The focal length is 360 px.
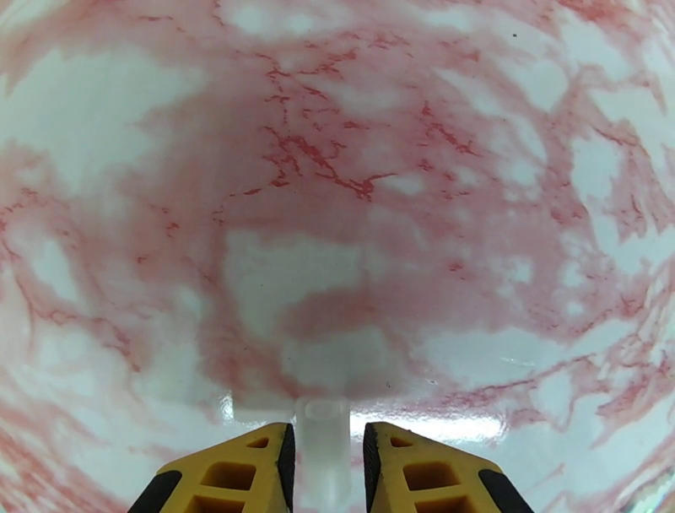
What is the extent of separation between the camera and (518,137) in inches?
3.59

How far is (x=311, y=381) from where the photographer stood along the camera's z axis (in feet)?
0.329

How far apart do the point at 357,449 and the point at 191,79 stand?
123mm

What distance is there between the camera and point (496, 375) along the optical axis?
4.11 inches

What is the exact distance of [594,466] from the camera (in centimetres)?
12.3

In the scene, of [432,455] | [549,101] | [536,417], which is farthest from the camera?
[536,417]

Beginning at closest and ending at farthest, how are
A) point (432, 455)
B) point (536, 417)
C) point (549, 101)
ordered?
point (432, 455), point (549, 101), point (536, 417)

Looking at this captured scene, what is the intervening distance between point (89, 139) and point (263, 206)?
0.196 ft

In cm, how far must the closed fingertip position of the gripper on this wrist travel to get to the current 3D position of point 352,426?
1.5

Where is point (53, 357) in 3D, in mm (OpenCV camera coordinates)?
(-99, 35, 94)

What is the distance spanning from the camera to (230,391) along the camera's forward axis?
99mm

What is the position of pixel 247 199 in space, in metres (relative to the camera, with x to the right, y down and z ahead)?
(-0.021, -0.016, 0.090)

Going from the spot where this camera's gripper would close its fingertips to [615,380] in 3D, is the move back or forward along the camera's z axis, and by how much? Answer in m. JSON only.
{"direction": "forward", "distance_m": 0.022}

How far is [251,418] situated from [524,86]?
0.134 metres

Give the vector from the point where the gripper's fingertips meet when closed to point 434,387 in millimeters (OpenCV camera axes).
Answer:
(30, -9, 13)

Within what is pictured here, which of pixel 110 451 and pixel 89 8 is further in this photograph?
pixel 110 451

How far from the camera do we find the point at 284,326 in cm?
9.7

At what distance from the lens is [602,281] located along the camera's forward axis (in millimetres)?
102

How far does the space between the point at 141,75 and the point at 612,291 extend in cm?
17.7

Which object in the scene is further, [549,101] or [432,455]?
[549,101]

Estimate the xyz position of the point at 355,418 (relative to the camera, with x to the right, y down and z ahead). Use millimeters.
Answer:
(8, 48, 103)

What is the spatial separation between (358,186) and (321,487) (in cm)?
10.1

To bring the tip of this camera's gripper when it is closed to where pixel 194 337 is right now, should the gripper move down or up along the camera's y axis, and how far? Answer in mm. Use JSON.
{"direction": "up", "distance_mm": 27}

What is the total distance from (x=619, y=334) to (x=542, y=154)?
0.085 m

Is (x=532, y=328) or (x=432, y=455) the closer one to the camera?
(x=432, y=455)

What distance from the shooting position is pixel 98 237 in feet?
0.292

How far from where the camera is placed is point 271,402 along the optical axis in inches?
3.97
